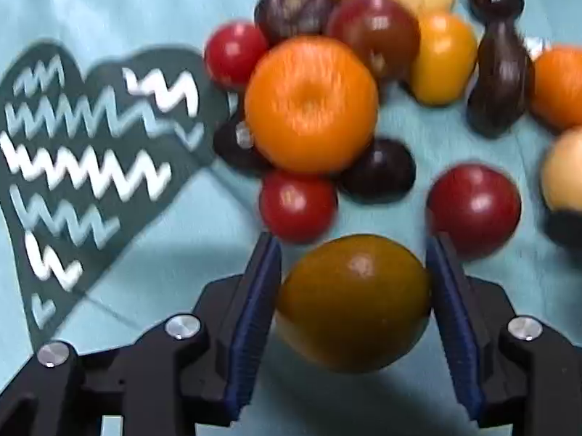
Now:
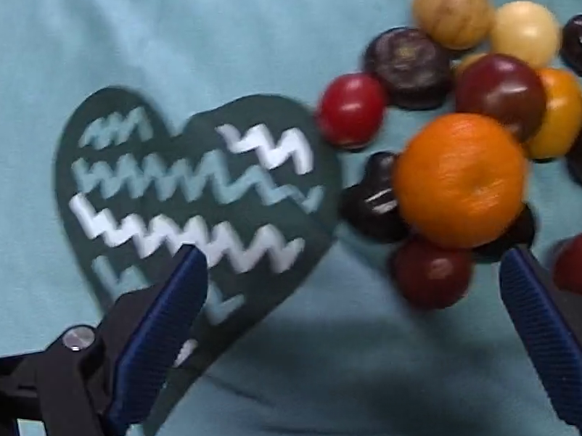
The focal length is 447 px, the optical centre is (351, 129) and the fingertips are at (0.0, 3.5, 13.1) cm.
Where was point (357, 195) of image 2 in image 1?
[227, 129]
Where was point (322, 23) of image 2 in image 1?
out of view
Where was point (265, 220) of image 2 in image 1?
[141, 149]
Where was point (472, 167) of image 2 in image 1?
[301, 84]
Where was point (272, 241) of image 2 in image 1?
[146, 169]
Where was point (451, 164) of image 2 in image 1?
[284, 83]
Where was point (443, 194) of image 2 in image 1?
[276, 113]
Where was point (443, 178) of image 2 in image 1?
[278, 97]
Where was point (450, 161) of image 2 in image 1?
[284, 81]
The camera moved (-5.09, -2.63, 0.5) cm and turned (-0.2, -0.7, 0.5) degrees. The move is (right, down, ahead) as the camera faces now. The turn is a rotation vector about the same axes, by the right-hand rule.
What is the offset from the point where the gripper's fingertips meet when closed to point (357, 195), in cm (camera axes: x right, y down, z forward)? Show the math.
In image 1: (227, 129)
Lens distortion: small
With the camera's turn undone = (227, 129) rotated by (0.2, 0.7, -0.5) degrees = (233, 128)
Disparity in x = 233 - 357 = -124 px
Pixels from centre = 233 - 351 = -118 px
Depth = (focal length * move right - pixels from centre * move ahead) / disparity = (447 * (-5.09) - (-118) * 0.5) / (-124) = (-2275.23 - (-59)) / (-124) = -2216.23 / (-124) = 17.9 cm
Right of the camera = (x - centre x) * depth / focal length = (357 - 351) * 17.9 / 447 = 0.2 cm
Down from the camera = (y - centre y) * depth / focal length = (195 - 129) * 17.9 / 447 = 2.6 cm
Offset = (right, down, depth) - fingertips = (0.2, 2.6, 17.9) - (0.0, 3.5, 13.1) = (0.2, -0.9, 4.8) cm
Is that point where the fingertips would close? no
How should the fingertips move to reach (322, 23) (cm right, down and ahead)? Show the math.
In image 1: out of view, so can't triangulate
Estimated depth ≈ 22.6 cm
Right of the camera = (x - centre x) * depth / focal length = (322 - 351) * 22.6 / 447 = -1.5 cm
Down from the camera = (y - centre y) * depth / focal length = (23 - 129) * 22.6 / 447 = -5.4 cm
Offset = (right, down, depth) - fingertips = (-1.5, -5.4, 22.6) - (0.0, 3.5, 13.1) = (-1.5, -8.9, 9.5) cm
Is that point where the fingertips would close? no
